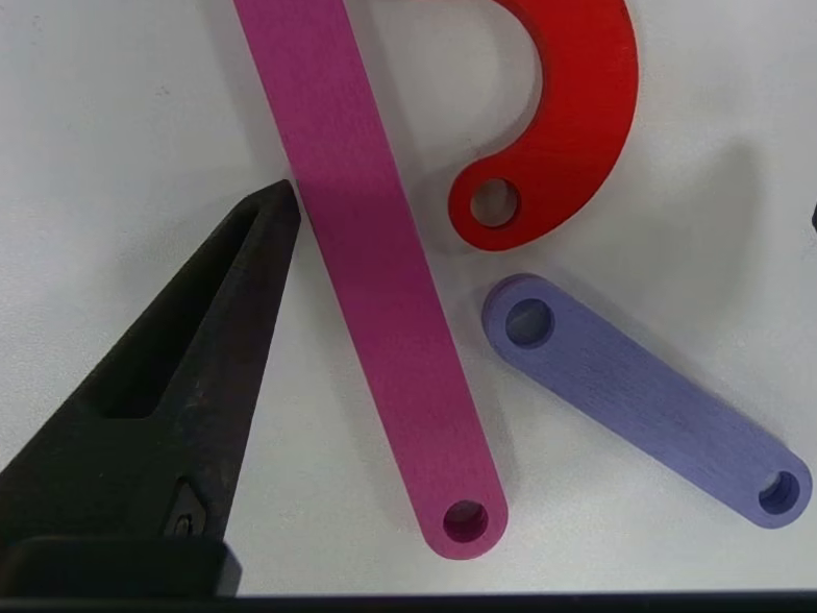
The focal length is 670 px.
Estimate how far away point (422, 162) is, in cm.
13.1
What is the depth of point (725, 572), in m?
0.15
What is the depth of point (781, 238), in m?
0.15
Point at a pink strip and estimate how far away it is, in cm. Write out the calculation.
Position in the image: (291, 9)
Edges: (319, 246), (410, 216)
Size in the image = √((410 - 319)² + (246 - 216)²) = 96 px
True size ≈ 1.7 cm
Depth = focal length × true size / size in the image = 670 × 1.7 / 96 = 11.9 cm
